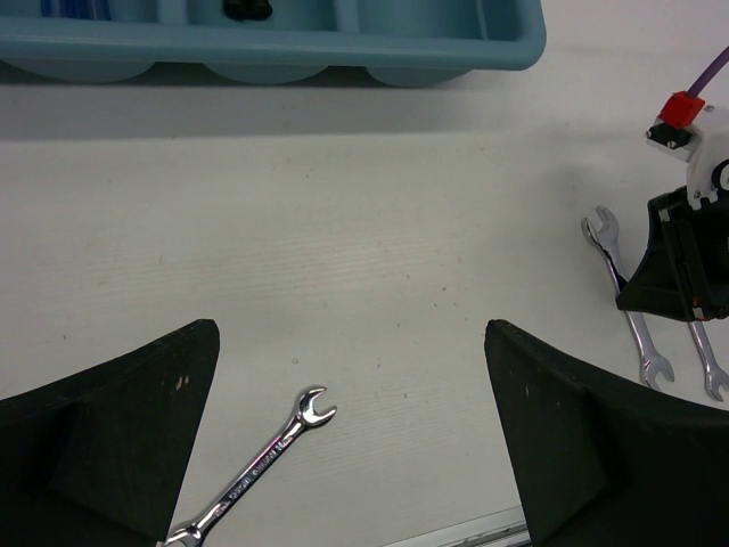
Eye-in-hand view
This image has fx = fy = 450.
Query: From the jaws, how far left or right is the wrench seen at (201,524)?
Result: Left: 10.7 centimetres
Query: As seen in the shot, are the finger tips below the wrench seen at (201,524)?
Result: No
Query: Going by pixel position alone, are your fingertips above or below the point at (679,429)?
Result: Above
